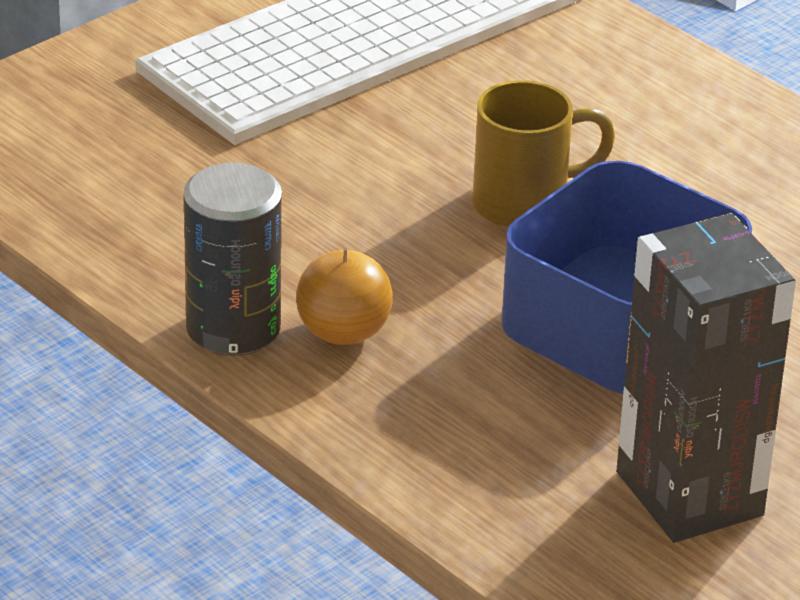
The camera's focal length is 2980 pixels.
How far is the point at <232, 237> from me, looking through this camera? No need to be exact.
Answer: About 2.0 metres.
How far does the box at <703, 375> sit from the can at <232, 258>? No need to be exact.
Answer: About 0.4 metres.
In this image, which is closer: the point at <732, 201> or the box at <703, 375>?
Answer: The box at <703, 375>.
Estimate how far the mug at <527, 147> lies from the point at <232, 237> in the physical scene. No need to be exact.
Answer: About 0.3 metres.
Range to the mug at <527, 147>? No need to be exact.
Answer: About 2.1 metres.
Depth estimate for the can at <232, 258>, please. No need to be exact.
Answer: About 2.0 metres.
Depth reading at the point at <175, 27>? No need to be exact.
Answer: About 2.4 metres.
